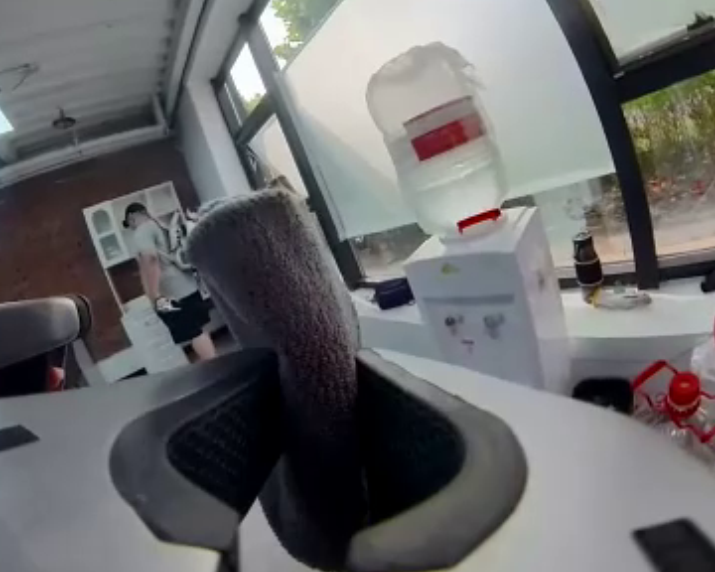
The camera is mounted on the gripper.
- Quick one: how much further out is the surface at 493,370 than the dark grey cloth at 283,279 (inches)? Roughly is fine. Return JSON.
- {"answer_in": 29}
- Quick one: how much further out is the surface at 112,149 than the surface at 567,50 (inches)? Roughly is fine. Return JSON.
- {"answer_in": 70}
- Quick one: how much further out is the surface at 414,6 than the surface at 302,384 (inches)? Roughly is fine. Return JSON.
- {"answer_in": 33}
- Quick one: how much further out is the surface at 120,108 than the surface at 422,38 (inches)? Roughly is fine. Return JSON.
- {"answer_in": 52}
